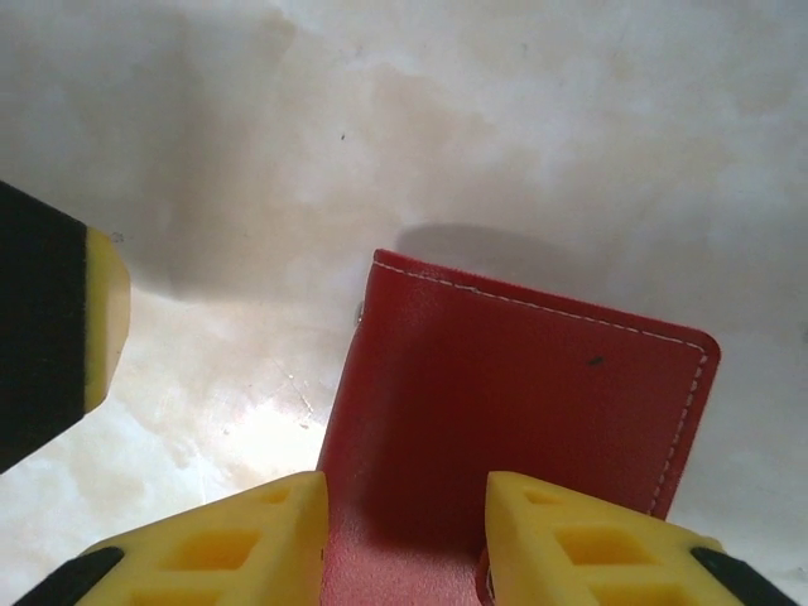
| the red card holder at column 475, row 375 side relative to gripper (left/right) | right |
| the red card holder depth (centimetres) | 10.0 |
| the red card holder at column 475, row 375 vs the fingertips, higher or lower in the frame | higher |
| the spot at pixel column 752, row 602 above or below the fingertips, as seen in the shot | below |
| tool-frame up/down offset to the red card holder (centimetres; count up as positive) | 1.7 |
